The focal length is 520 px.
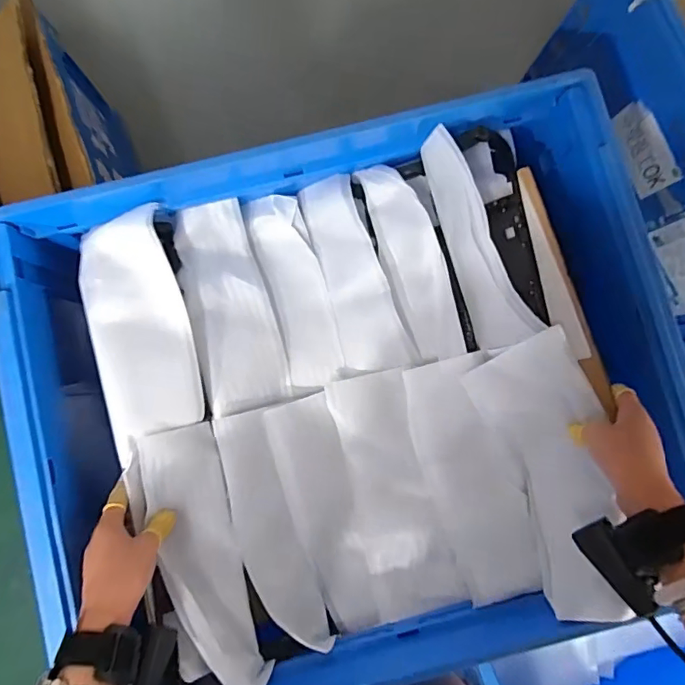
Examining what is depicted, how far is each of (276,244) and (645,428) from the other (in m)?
0.411

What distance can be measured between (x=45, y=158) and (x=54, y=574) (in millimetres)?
585

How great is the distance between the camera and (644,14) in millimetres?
526

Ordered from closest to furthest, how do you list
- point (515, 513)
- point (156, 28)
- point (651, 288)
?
point (651, 288) < point (515, 513) < point (156, 28)

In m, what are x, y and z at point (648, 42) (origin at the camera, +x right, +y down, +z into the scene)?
(0.322, -0.318, 0.541)

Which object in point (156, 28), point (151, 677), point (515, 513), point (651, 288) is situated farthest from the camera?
point (156, 28)

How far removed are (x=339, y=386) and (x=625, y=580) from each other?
307 mm

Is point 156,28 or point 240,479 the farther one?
point 156,28

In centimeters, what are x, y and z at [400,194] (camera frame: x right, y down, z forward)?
(6.2, -16.1, 55.7)

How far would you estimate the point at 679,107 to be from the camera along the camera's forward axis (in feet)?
1.805

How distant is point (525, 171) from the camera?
520mm

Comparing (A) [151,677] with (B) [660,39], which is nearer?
(A) [151,677]

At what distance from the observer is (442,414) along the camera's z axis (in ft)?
1.826

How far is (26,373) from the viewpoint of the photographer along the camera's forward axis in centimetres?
46.8

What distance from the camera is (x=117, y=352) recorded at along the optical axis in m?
0.512

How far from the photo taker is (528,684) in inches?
45.30

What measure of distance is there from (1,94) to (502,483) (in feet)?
3.000

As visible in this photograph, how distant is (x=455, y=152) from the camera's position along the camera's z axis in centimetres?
48.1

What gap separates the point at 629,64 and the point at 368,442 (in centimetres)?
52.1

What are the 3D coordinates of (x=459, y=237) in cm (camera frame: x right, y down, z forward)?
(11.9, -10.8, 52.9)

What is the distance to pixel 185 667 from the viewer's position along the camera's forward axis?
18.95 inches

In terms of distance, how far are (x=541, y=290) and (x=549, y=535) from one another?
23.8cm

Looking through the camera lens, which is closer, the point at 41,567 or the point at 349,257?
the point at 41,567
